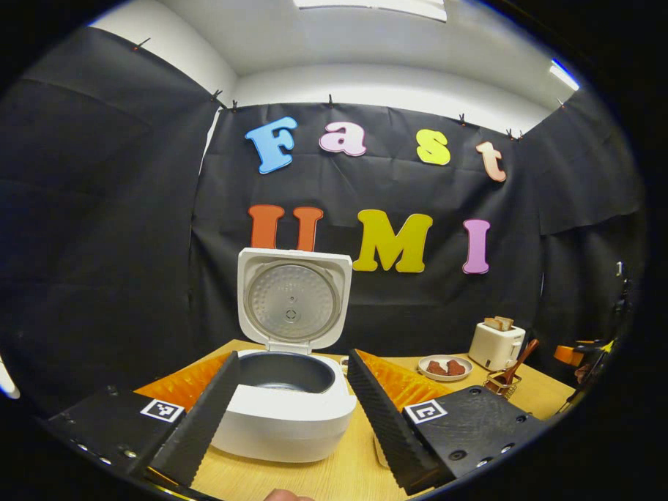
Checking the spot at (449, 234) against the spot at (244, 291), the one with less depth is the spot at (244, 291).
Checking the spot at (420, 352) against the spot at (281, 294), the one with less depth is the spot at (281, 294).
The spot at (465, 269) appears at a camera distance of 91.4 centimetres.
